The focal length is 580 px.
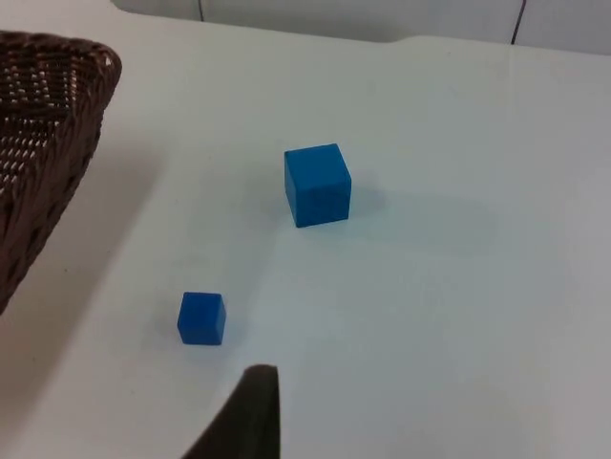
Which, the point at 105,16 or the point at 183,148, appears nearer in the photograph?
the point at 183,148

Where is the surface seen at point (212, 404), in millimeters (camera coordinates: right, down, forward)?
(-65, 112, 413)

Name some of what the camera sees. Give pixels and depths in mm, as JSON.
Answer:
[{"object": "large block", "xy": [318, 185], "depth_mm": 487}]

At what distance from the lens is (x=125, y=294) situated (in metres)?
0.477

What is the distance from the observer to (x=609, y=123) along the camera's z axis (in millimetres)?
618

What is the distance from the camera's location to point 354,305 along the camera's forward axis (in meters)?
0.468

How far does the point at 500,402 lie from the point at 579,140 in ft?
1.053

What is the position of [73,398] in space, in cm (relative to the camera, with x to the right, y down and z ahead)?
(-16.4, 10.8, 41.8)

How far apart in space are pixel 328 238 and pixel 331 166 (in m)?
0.063

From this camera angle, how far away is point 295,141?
60.2cm

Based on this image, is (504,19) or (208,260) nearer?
(208,260)

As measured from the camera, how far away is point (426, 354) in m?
0.439

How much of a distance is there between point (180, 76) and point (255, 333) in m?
0.360

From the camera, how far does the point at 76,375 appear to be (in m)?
0.429

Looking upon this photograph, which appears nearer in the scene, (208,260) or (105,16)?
(208,260)

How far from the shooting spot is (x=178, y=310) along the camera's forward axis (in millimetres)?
466

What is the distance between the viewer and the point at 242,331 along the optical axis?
453 mm

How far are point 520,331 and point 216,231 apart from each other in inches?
10.51
